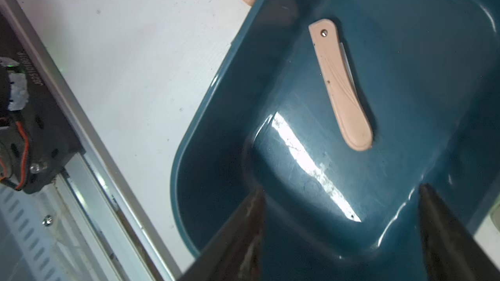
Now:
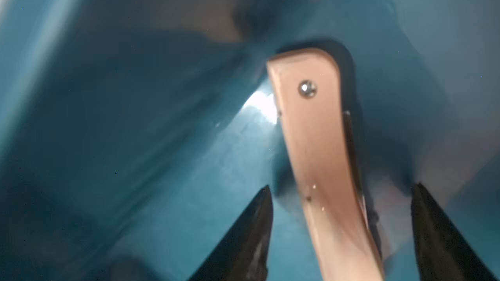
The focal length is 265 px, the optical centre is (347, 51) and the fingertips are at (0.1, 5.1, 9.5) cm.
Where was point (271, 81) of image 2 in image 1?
[310, 32]
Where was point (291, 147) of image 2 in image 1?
[319, 59]
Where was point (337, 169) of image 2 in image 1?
[339, 67]
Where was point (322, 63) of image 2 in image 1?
[327, 21]
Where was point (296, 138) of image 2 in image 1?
[321, 54]
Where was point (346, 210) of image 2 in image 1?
[346, 87]
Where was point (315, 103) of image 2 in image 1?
[328, 38]
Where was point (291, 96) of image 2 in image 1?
[318, 36]
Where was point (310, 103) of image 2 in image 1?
[325, 38]
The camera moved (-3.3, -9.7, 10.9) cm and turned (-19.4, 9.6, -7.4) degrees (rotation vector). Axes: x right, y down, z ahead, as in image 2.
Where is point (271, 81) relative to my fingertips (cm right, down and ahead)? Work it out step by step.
In image 1: (310, 32)
Lens distortion: small
Corrected for the turn = (310, 32) rotated by (19.4, -9.6, 7.4) degrees = (267, -76)
Shift in y = -76 - 81 = -157 px
Pixels from centre = -76 - 51 = -127 px
Depth = (focal length · move down - pixels from centre · move ahead) / shift = (265 · (-9.7) - (-127) · 10.9) / (-157) = (-2570.5 - (-1384.3)) / (-157) = -1186.2 / (-157) = 7.6 cm
Right of the camera = (x - centre x) · depth / focal length = (271 - 347) · 7.6 / 265 = -2.2 cm
Down from the camera = (y - centre y) · depth / focal length = (81 - 51) · 7.6 / 265 = 0.9 cm
Offset = (right, down, depth) - fingertips = (-2.2, 0.9, 7.6) - (0.1, 5.1, 9.5) = (-2.3, -4.2, -1.9) cm
Would closing now pinch that exact spot? no
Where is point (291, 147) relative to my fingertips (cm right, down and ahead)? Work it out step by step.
In image 1: (319, 59)
Lens distortion: small
Corrected for the turn = (319, 59) rotated by (19.4, -9.6, 7.4) degrees = (275, -42)
Shift in y = -42 - 147 = -189 px
Pixels from centre = -42 - 51 = -93 px
Depth = (focal length · move down - pixels from centre · move ahead) / shift = (265 · (-9.7) - (-93) · 10.9) / (-189) = (-2570.5 - (-1013.7)) / (-189) = -1556.8 / (-189) = 8.2 cm
Right of the camera ≈ -1.7 cm
Down from the camera ≈ 2.8 cm
Offset = (right, down, depth) - fingertips = (-1.7, 2.8, 8.2) - (0.1, 5.1, 9.5) = (-1.8, -2.3, -1.3) cm
Would closing now pinch that exact spot? no
